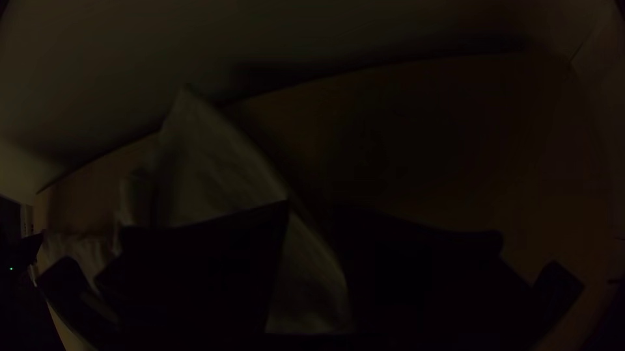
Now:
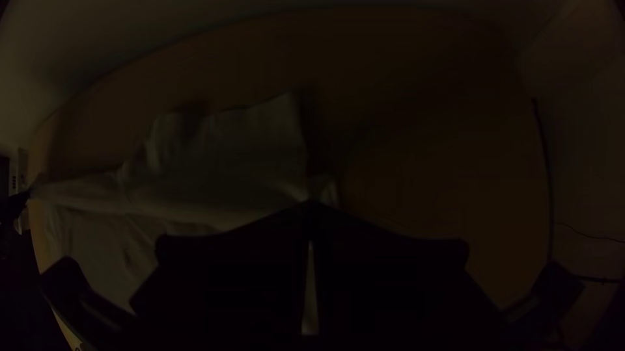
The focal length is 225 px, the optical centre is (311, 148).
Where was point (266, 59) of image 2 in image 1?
[317, 182]
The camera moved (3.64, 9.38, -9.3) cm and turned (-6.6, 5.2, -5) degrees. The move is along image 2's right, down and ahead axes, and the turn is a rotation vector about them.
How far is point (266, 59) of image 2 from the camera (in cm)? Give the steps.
Match in image 1: (317, 182)
Lens distortion: too large to triangulate
Depth ~ 21.0 cm
